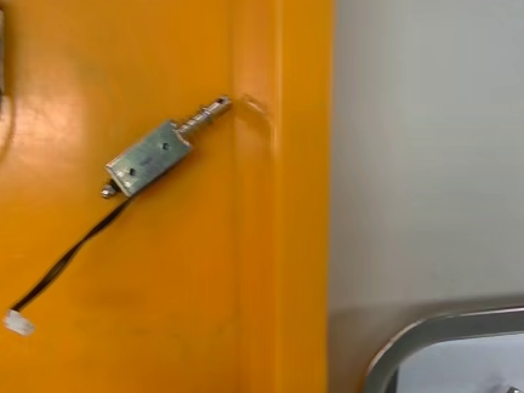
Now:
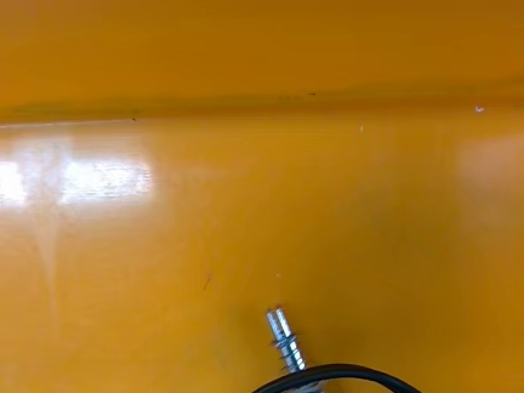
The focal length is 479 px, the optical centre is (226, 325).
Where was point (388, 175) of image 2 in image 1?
out of view
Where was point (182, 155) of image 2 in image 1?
out of view
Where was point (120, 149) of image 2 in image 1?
out of view
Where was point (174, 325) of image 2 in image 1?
out of view
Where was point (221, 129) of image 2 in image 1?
out of view
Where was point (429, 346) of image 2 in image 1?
out of view
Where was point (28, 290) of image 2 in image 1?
out of view
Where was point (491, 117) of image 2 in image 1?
out of view
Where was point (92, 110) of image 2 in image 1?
out of view
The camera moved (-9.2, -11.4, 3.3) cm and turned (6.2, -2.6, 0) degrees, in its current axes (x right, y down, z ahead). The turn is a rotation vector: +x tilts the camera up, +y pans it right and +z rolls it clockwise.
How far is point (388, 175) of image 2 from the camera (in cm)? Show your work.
Match in image 1: out of view, so can't triangulate
Estimated depth ≈ 13.7 cm
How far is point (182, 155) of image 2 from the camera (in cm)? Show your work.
Match in image 1: out of view, so can't triangulate
Estimated depth ≈ 13.4 cm
